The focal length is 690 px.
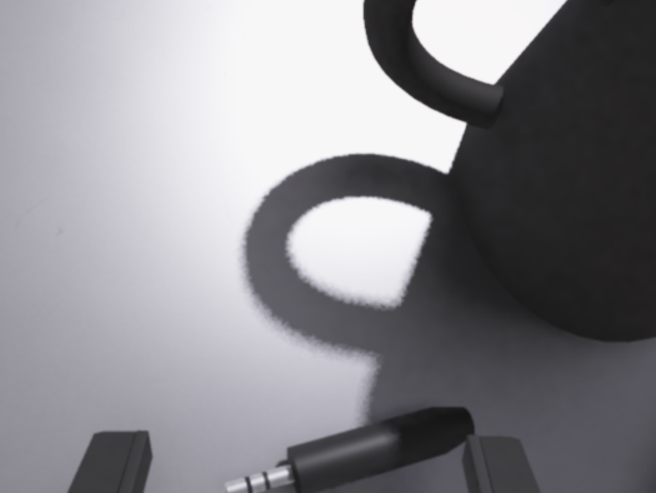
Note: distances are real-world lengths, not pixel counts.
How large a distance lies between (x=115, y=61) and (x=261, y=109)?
0.035 metres

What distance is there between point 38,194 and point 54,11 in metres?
0.045

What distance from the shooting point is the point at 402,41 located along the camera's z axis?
13.5 cm

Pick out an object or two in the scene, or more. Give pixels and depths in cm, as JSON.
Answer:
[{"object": "plug", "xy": [362, 452], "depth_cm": 13.5}, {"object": "mug", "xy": [592, 142], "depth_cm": 11.7}]

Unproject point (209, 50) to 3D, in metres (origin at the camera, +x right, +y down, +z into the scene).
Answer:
(-0.028, -0.046, 0.165)

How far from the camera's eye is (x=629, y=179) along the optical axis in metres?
0.113

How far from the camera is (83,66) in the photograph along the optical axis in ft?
0.514

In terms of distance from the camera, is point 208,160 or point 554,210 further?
point 208,160

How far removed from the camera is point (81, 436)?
5.29 inches

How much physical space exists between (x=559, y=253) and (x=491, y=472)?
5.0 cm

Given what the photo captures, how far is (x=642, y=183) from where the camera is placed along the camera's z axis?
11.1 centimetres

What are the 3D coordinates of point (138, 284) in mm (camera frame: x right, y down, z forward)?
(-40, 8, 145)

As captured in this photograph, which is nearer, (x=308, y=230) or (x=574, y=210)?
(x=574, y=210)

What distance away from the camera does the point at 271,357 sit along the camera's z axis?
0.481 ft

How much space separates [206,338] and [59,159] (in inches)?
1.98

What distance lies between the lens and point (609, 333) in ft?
0.515

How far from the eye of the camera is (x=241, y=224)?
0.505 feet
